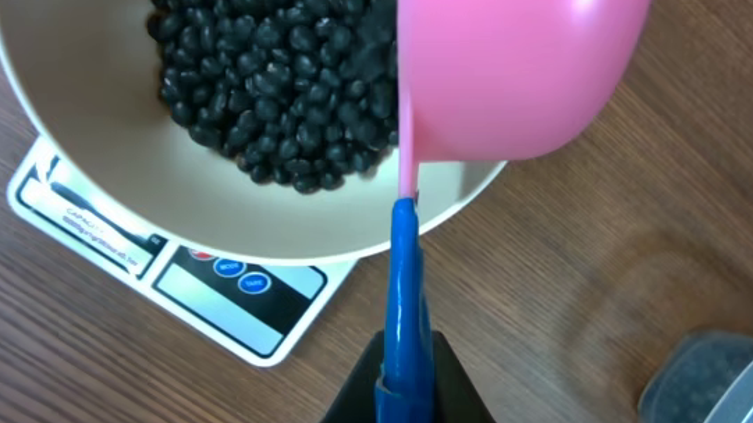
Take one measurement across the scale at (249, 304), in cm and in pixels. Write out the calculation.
Real span ≈ 15.4 cm
Edge pixels: (7, 195), (315, 317)
Span in the image = √((315 - 7)² + (317 - 195)²) = 331 px
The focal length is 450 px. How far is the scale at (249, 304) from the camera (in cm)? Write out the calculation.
Distance = focal length · real span / span in the image = 450 · 15.4 / 331 = 20.9 cm
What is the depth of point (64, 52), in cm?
14.4
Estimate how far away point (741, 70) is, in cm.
26.5
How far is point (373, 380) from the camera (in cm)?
6.9
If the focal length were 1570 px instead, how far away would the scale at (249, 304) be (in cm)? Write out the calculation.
Distance = focal length · real span / span in the image = 1570 · 15.4 / 331 = 73.0 cm
